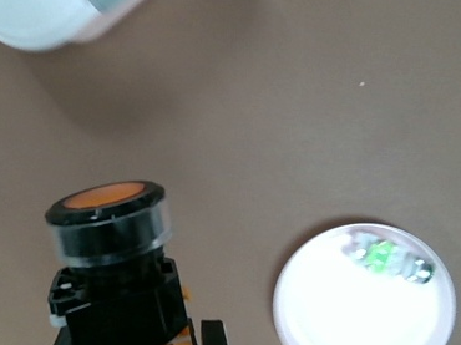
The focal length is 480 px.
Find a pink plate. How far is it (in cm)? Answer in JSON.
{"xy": [365, 324], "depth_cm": 52.9}
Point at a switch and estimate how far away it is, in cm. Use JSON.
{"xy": [110, 243], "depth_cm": 12.5}
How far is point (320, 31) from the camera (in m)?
0.51
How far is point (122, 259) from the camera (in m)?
0.13
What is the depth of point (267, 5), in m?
0.52
